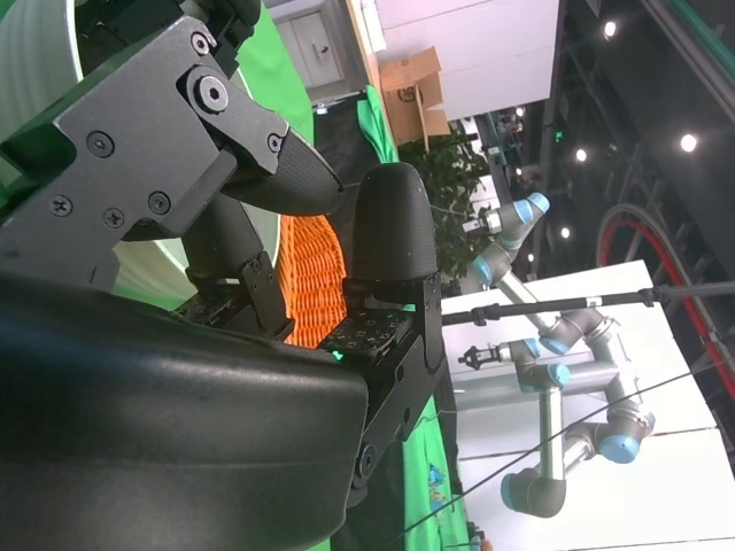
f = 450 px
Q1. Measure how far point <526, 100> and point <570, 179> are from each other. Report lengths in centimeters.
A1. About 346.3 cm

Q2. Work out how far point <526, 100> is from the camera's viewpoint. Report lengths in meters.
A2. About 3.060 m

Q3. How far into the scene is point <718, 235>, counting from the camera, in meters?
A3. About 3.884 m

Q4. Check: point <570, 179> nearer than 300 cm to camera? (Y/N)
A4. N

